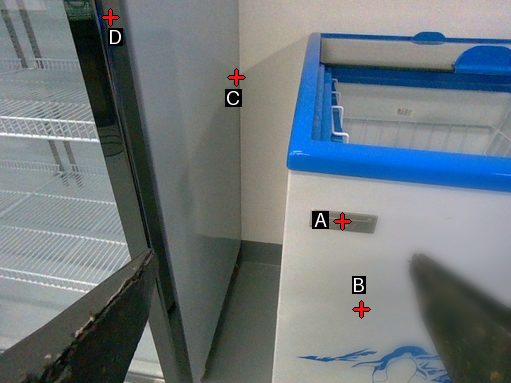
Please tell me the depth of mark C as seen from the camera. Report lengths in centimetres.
77.7 cm.
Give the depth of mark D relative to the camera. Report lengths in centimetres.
29.1 cm.
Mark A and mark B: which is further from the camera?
Mark B.
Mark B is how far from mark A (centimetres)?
13.9 cm.
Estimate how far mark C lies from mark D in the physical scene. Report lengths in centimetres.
51.0 cm.
